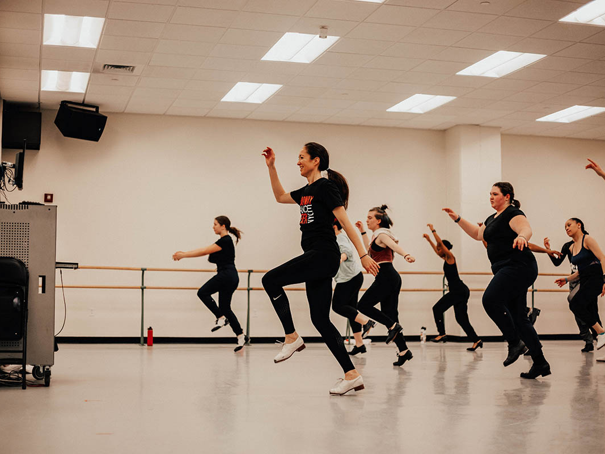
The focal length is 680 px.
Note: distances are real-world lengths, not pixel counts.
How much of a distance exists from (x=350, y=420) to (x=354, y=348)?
148 inches

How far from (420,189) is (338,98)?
2.62 m

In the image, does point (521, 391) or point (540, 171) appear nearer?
point (521, 391)

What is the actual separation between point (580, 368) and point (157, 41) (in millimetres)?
5136

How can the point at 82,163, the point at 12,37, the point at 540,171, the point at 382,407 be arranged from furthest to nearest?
the point at 540,171
the point at 82,163
the point at 12,37
the point at 382,407

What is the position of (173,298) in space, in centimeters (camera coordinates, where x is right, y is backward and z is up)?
(-187, -986, -103)

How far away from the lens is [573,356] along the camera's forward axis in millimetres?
7327

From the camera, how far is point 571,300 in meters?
7.05

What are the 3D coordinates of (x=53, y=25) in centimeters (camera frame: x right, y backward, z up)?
(-245, -669, 199)

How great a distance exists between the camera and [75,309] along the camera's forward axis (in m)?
9.42

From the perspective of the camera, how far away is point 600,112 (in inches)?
390

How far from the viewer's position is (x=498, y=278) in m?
5.08

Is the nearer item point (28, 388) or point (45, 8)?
point (28, 388)

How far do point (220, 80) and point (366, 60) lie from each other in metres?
1.90

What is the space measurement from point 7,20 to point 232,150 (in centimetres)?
441

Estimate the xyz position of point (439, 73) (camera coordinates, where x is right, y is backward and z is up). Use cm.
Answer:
(162, -803, 182)

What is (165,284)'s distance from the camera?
32.3 ft

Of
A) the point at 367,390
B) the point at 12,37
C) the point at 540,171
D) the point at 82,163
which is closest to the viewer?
the point at 367,390

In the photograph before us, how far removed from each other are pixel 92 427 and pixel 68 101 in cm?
702

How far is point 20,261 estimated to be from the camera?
435cm

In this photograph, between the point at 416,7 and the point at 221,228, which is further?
the point at 221,228

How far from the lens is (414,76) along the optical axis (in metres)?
8.19

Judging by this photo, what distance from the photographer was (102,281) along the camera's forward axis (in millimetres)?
9563
